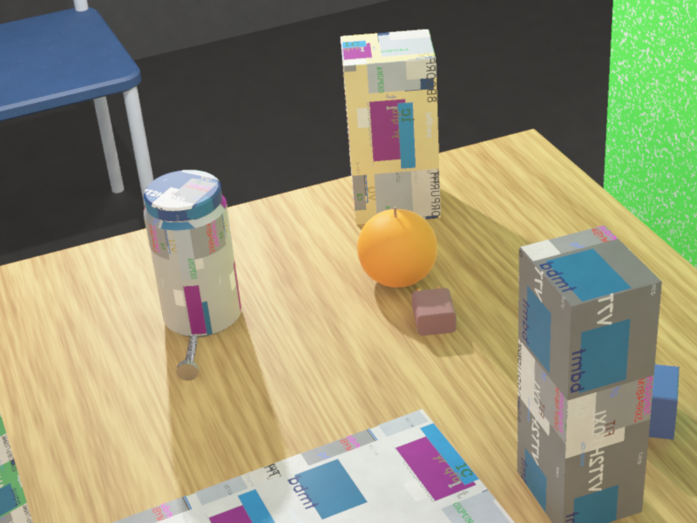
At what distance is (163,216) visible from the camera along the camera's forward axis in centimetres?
106.3

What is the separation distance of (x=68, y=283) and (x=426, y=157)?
0.373m

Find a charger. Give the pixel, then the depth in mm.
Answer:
(434, 311), 1104 mm

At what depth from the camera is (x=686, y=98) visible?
1.300 metres

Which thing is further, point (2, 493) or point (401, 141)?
point (401, 141)

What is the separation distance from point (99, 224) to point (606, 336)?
217.5 cm

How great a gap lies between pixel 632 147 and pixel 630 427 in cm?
62.8

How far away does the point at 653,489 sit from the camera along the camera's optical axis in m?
0.937

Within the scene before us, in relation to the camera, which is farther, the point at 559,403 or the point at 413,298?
the point at 413,298

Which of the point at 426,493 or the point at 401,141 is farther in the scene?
the point at 401,141

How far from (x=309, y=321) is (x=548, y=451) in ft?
1.057

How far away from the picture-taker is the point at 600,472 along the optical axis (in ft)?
2.884

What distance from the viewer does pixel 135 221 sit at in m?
2.852

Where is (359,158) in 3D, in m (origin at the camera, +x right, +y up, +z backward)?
(0.011, 0.102, -1.231)

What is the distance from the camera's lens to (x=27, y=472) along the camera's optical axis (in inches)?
39.37

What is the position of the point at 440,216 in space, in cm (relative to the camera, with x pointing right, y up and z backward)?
(9.4, 4.6, -127.3)

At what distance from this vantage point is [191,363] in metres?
1.075

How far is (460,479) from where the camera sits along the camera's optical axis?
959mm
